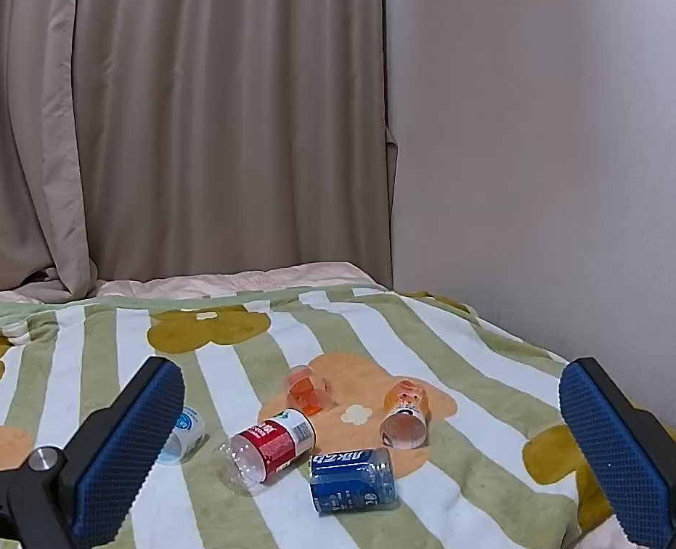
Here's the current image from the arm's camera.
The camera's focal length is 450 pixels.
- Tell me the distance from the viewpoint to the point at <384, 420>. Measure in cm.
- 61.8 cm
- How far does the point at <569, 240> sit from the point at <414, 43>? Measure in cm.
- 76.9 cm
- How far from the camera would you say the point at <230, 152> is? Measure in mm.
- 1275 mm
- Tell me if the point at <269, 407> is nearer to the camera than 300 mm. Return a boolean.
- false
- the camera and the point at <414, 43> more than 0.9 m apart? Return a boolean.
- true
